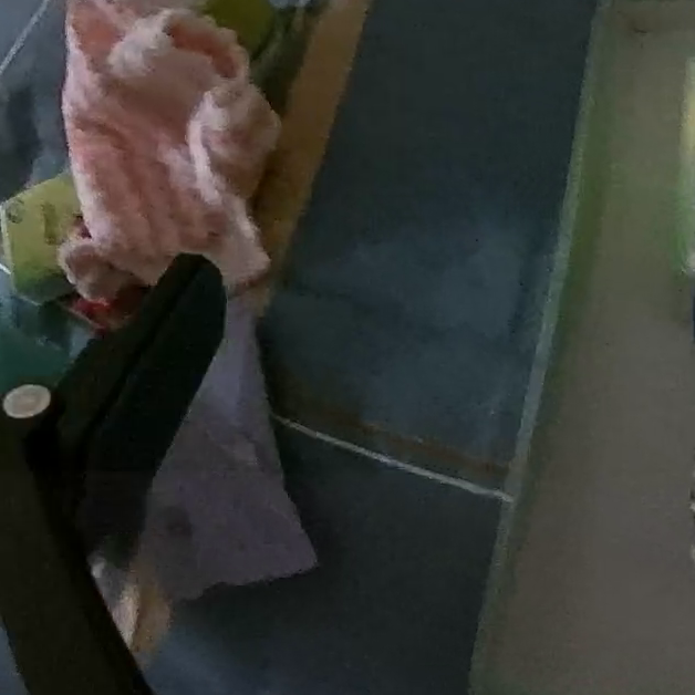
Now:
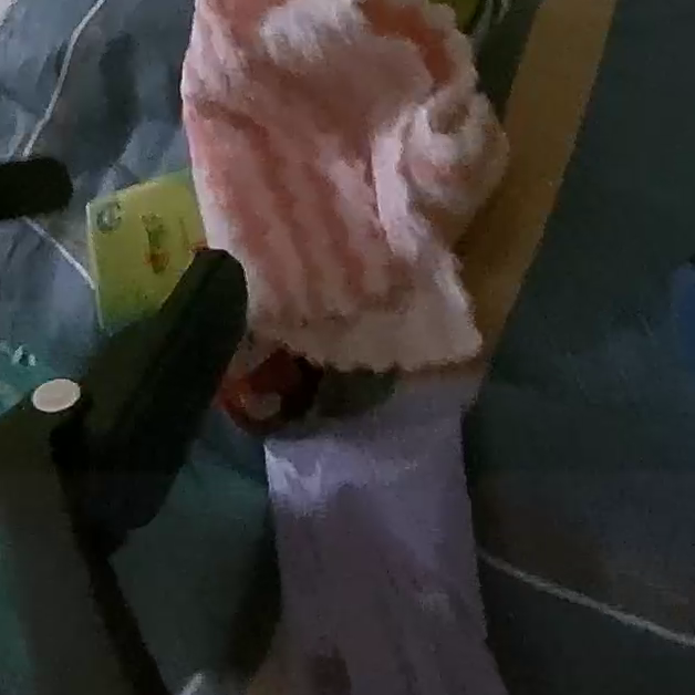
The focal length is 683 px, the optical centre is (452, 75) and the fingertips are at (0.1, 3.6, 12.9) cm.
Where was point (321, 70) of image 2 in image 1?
[149, 81]
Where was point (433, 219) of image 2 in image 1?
[226, 175]
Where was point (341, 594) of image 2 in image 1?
[183, 461]
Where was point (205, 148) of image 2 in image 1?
[79, 149]
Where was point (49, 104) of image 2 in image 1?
out of view
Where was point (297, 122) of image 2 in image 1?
[140, 124]
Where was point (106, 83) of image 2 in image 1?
[12, 126]
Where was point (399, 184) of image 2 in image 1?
[203, 154]
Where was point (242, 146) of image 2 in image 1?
[106, 146]
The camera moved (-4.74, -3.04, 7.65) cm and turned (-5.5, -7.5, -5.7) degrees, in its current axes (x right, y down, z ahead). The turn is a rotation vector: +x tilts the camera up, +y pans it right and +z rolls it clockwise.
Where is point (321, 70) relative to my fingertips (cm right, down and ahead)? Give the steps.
Same point in image 1: (149, 81)
Lens distortion: significant, but it mostly cancels in the depth
Without the rotation = (149, 81) rotated by (5.5, 7.5, 5.7) degrees = (253, -8)
Shift in y = -8 - 70 = -78 px
Pixels from centre = -8 - 75 = -83 px
Depth = (focal length × move down - pixels from centre × move ahead) / shift = (683 × (-3.04) - (-83) × 7.65) / (-78) = (-2076.32 - (-634.95)) / (-78) = -1441.37 / (-78) = 18.5 cm
Right of the camera = (x - centre x) × depth / focal length = (321 - 452) × 18.5 / 683 = -3.5 cm
Down from the camera = (y - centre y) × depth / focal length = (70 - 75) × 18.5 / 683 = -0.1 cm
From the fingertips = (right, down, depth) - fingertips = (-3.5, -0.1, 18.5) - (0.1, 3.6, 12.9) = (-3.6, -3.7, 5.6) cm
Is that point where the fingertips would close? no
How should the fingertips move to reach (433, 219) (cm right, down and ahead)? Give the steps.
Same point in image 1: (226, 175)
Lens distortion: small
Without the rotation = (226, 175) rotated by (5.5, 7.5, 5.7) degrees = (318, 89)
Shift in y = 89 - 219 = -130 px
Pixels from centre = 89 - 75 = 14 px
Depth = (focal length × move down - pixels from centre × move ahead) / shift = (683 × (-3.04) - 14 × 7.65) / (-130) = (-2076.32 - 107.1) / (-130) = -2183.42 / (-130) = 16.8 cm
Right of the camera = (x - centre x) × depth / focal length = (433 - 452) × 16.8 / 683 = -0.5 cm
Down from the camera = (y - centre y) × depth / focal length = (219 - 75) × 16.8 / 683 = 3.5 cm
From the fingertips = (right, down, depth) - fingertips = (-0.5, 3.5, 16.8) - (0.1, 3.6, 12.9) = (-0.6, -0.1, 3.9) cm
Is that point where the fingertips would close? no
